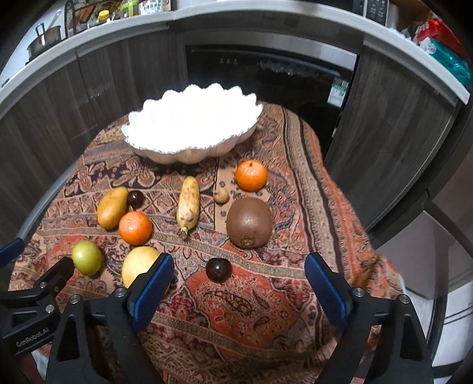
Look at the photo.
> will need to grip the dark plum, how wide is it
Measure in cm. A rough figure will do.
3
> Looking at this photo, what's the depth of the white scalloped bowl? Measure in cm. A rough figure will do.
36
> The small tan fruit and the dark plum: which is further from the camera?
small tan fruit
